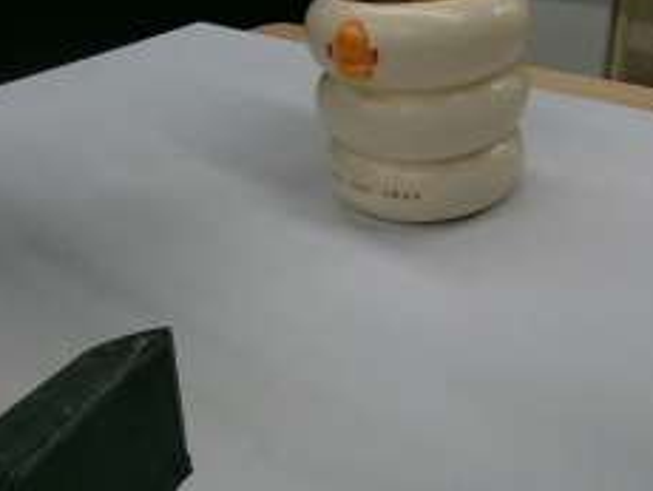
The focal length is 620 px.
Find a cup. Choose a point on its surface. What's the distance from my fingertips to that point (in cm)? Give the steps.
Where the fingertips would meet: pixel (459, 347), depth ≈ 11.2 cm
Cup: pixel (421, 92), depth ≈ 26.0 cm
Ahead = object depth - fingertip depth = 26.0 - 11.2 = 14.8 cm
Right of the fingertips ≈ -0.4 cm
Down from the fingertips ≈ -9.9 cm
Straight-line distance = sqrt(ahead^2 + right^2 + down^2) = sqrt(14.8^2 + (-0.4)^2 + (-9.9)^2) = 17.8 cm
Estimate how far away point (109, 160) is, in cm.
38.7
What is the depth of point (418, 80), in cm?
25.3
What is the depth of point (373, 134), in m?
0.270
